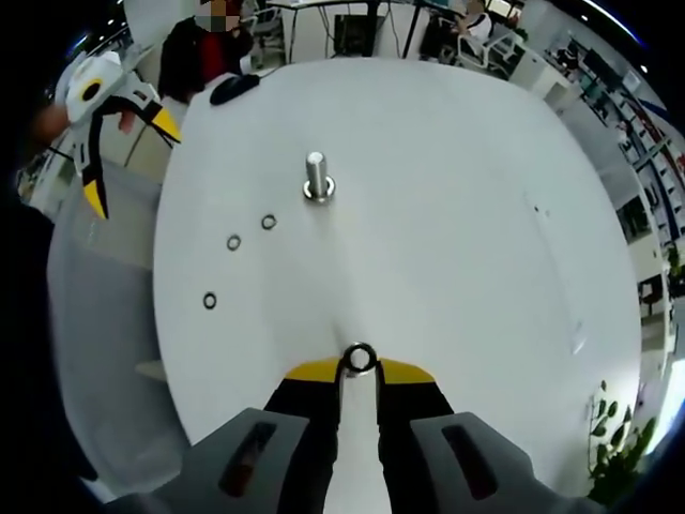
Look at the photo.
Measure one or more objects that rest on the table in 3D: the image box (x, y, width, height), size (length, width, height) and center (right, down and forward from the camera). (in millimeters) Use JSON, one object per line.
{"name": "silver metal bolt", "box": [303, 152, 33, 51], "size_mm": [35, 28, 67], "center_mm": [-24, -80, 229]}

